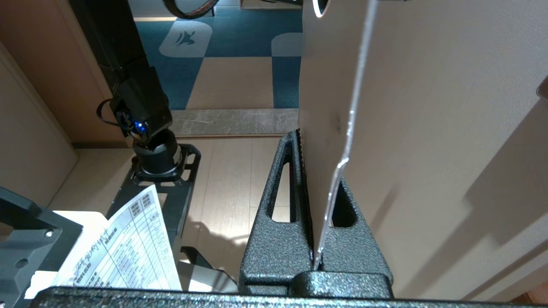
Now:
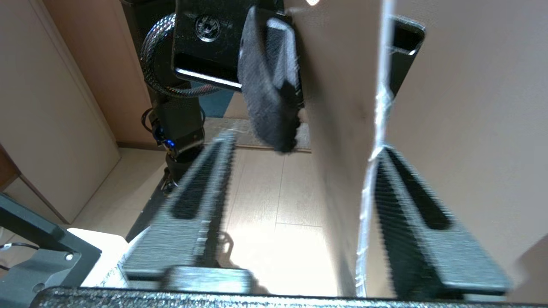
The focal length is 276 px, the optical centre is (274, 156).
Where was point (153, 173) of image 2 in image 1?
[117, 171]
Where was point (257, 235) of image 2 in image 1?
[232, 221]
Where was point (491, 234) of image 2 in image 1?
[442, 180]
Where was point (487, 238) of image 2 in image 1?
[439, 185]
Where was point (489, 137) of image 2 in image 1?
[435, 95]
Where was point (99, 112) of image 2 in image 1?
[48, 111]
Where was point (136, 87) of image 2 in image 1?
[88, 81]
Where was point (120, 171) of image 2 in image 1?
[80, 173]
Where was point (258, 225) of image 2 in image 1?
[232, 211]
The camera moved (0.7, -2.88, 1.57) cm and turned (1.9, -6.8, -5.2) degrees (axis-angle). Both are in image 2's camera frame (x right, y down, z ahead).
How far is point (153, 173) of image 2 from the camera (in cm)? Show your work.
Match in image 1: (117, 171)
Lens distortion: small
Without the rotation = (117, 171) rotated by (-1.9, 6.8, 5.2) degrees = (157, 167)
Parallax in y = 167 - 173 = -6 px, too small to triangulate
Depth by eye ≈ 143.3 cm
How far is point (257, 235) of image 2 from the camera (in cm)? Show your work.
Match in image 1: (232, 221)
Lens distortion: small
Without the rotation = (232, 221) rotated by (-1.9, 6.8, 5.2) degrees = (259, 227)
Parallax in y = 227 - 235 = -8 px, too small to triangulate
Depth by eye ≈ 113.0 cm
